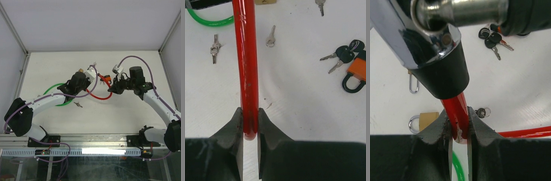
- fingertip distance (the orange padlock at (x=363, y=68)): 22.3 centimetres.
